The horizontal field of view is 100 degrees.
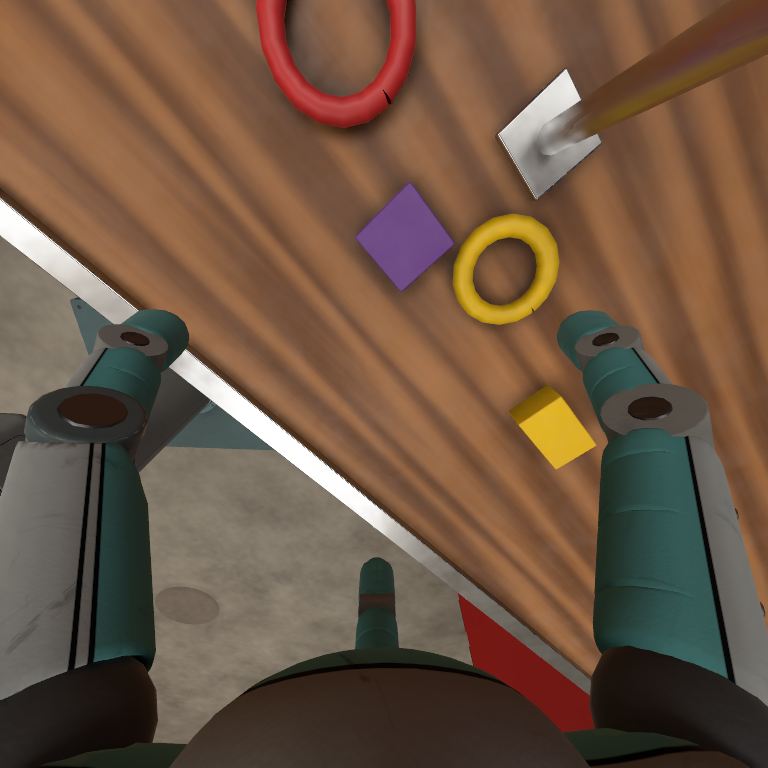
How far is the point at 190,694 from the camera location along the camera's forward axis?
229.0 centimetres

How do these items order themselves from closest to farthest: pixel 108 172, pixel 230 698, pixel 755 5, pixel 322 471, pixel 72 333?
pixel 755 5 → pixel 108 172 → pixel 322 471 → pixel 72 333 → pixel 230 698

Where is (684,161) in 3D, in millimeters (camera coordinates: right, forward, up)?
(245, 259, 181)

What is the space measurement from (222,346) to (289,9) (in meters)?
0.259

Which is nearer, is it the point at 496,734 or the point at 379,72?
the point at 496,734

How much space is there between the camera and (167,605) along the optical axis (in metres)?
1.843

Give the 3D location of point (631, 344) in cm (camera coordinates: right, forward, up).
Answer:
(8.2, 10.6, 1.3)

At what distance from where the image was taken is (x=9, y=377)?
123.4 cm

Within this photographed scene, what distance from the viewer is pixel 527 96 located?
0.786ft

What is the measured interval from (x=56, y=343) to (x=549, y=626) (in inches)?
67.73

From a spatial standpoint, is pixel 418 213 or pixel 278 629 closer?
pixel 418 213

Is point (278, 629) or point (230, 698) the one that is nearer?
point (278, 629)

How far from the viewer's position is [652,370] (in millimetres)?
94

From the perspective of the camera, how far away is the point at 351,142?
0.818 ft

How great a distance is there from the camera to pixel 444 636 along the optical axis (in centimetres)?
204.0

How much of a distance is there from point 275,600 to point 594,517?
200.7cm

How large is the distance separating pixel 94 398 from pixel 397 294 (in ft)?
0.824

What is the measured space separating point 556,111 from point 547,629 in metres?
0.703

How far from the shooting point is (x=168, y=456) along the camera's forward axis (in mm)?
1406

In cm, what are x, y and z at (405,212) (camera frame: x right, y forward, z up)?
(1.7, 25.5, 13.7)

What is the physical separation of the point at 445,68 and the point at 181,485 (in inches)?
68.31

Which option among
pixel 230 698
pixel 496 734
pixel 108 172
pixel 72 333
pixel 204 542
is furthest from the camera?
pixel 230 698

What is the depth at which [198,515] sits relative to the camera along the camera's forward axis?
155.8 centimetres
